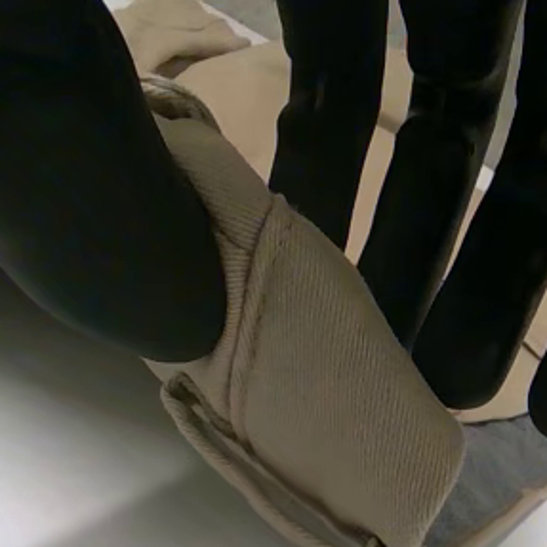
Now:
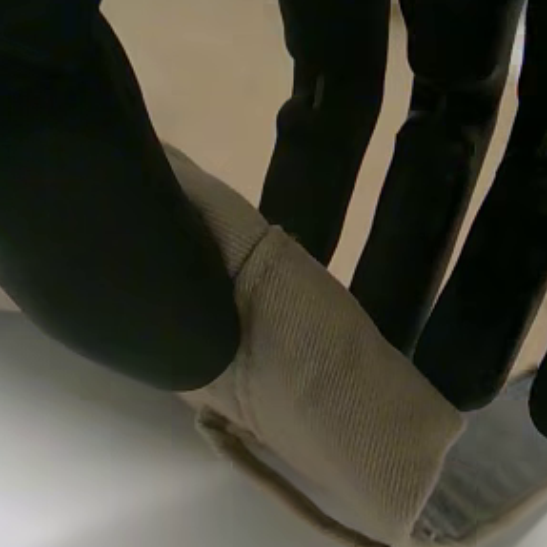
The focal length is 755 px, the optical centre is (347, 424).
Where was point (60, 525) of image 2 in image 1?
out of view
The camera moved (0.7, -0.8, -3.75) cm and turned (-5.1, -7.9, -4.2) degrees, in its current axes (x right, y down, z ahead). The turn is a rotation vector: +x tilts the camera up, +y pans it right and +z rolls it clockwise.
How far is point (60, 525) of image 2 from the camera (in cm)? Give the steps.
Same point in image 1: out of view, so can't triangulate
Estimated depth ~ 18.1 cm
